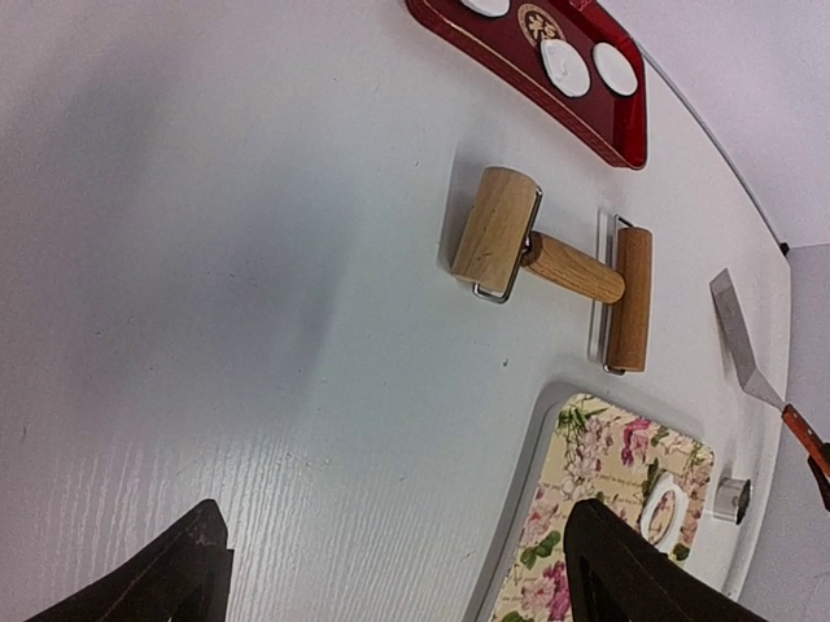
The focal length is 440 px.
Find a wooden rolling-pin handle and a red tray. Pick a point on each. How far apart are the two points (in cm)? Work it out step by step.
Wooden rolling-pin handle: at (558, 262), depth ≈ 24.0 cm
Red tray: at (610, 122), depth ≈ 32.8 cm
Offset in the image plane ≈ 15.8 cm
Depth offset = 32.8 - 24.0 = 8.8 cm
Straight-line distance = sqrt(offset in the image plane^2 + depth offset^2) = sqrt(15.8^2 + 8.8^2) = 18.1 cm
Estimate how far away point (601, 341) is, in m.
0.298
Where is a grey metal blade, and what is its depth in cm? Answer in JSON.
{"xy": [756, 385], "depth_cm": 42.4}
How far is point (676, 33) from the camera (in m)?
0.383
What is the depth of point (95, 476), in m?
0.145
